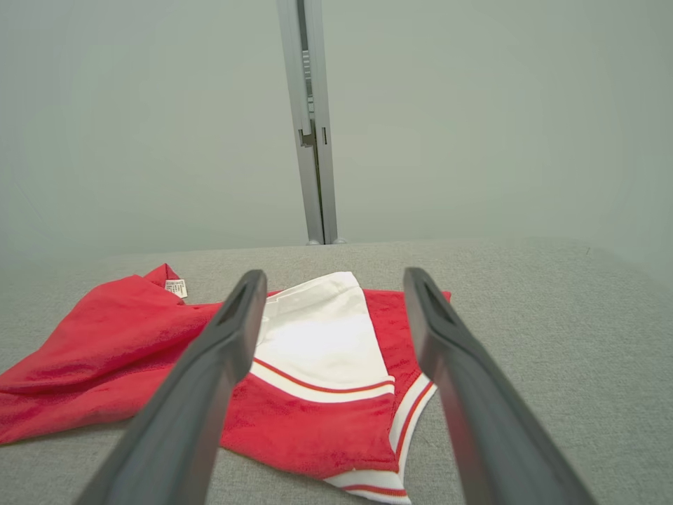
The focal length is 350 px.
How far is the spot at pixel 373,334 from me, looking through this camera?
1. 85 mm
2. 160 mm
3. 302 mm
3
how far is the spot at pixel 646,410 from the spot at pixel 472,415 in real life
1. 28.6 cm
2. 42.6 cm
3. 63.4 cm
1
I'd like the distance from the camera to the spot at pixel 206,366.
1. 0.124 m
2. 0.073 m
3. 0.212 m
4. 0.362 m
2
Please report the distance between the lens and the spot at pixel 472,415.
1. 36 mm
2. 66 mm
2
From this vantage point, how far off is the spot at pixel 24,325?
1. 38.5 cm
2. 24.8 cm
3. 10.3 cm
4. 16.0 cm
1
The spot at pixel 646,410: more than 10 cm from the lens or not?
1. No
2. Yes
2
